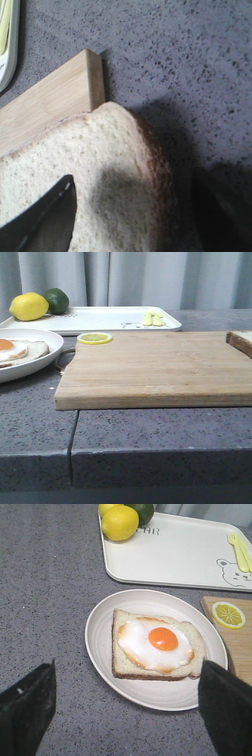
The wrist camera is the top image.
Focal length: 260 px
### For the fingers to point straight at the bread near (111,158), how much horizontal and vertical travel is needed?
1.3 cm to the left and 0.7 cm up.

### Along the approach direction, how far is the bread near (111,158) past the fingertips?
1.8 cm.

